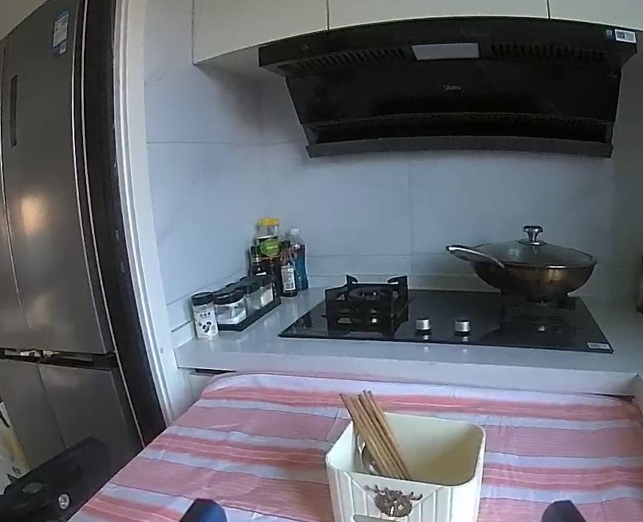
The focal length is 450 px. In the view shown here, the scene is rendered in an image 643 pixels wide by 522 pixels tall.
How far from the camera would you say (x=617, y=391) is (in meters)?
0.695

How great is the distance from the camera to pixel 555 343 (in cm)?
85.9

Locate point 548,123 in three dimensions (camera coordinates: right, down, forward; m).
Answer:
(0.589, -0.410, 1.088)

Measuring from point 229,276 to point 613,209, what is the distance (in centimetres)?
115.8

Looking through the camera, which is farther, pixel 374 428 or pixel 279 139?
pixel 279 139

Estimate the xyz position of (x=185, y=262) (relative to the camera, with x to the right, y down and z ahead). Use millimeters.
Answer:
(-347, -7, 1122)

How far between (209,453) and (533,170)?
1142 millimetres

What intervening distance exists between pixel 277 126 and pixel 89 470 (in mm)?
1454

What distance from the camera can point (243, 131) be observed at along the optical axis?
1.397m

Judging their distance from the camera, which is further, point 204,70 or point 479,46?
point 204,70

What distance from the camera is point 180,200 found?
1111mm

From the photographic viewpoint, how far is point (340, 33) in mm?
1000

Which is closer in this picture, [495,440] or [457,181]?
[495,440]

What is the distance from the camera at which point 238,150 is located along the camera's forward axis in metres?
1.369

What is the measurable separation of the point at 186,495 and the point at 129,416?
615mm

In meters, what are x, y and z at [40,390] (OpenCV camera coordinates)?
(-0.963, 0.363, 1.270)

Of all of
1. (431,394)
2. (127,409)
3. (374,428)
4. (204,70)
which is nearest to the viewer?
(374,428)

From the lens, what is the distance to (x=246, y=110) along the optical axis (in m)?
1.406

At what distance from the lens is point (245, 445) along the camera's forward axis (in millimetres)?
700

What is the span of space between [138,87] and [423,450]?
95.5cm

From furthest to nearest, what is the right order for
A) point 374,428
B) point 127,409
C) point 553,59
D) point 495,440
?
point 127,409 → point 553,59 → point 495,440 → point 374,428

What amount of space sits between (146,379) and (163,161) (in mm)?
530

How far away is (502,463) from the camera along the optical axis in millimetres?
567
